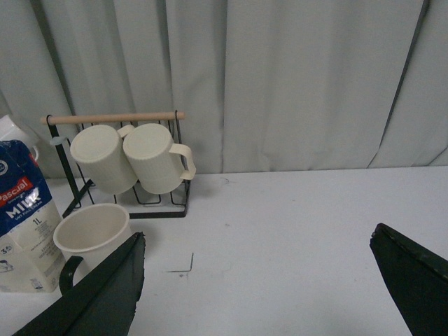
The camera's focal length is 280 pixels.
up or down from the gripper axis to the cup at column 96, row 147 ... Down.
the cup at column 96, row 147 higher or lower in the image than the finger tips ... Higher.
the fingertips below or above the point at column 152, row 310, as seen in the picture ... Above.
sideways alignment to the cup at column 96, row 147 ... 0.201 meters left.
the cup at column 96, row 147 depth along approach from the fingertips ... 0.305 meters.
